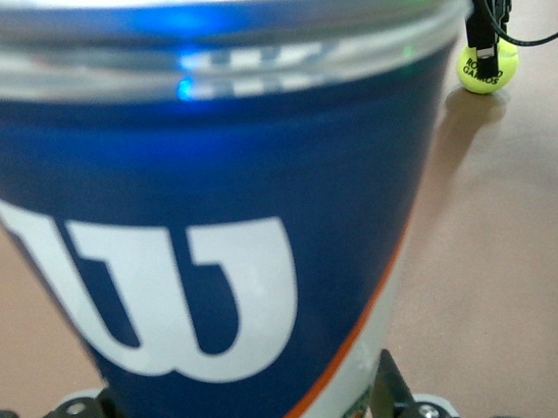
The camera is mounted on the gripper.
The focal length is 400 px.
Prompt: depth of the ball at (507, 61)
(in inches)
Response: 17.8 inches

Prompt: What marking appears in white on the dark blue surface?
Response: A large letter W

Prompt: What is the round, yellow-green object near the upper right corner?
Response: A tennis ball

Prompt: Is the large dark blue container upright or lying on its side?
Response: Upright

